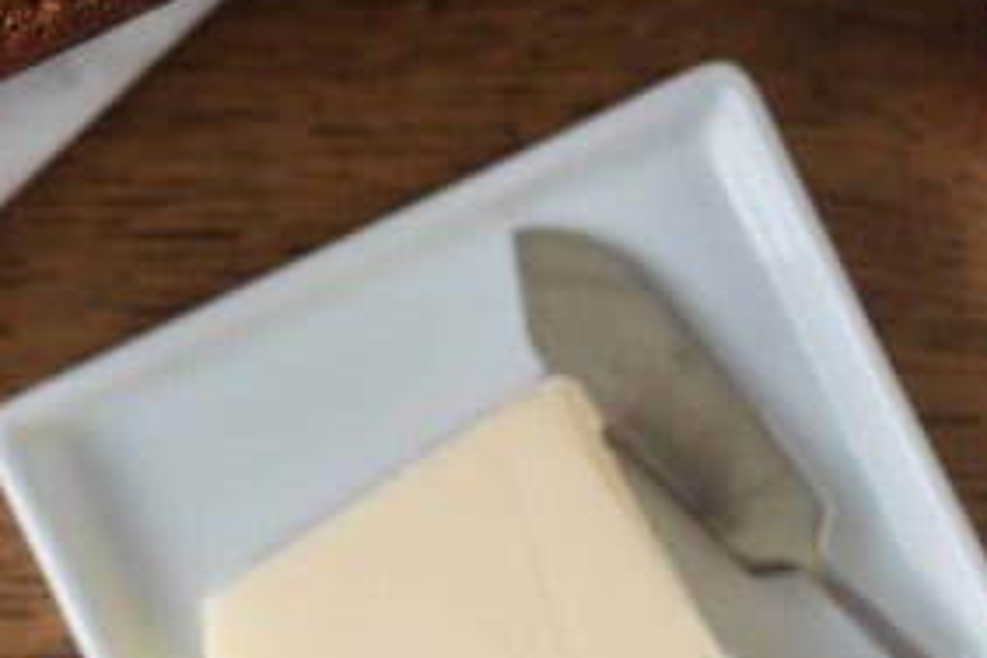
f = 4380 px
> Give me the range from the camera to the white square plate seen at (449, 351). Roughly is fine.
The white square plate seen at (449, 351) sits about 64 centimeters away.
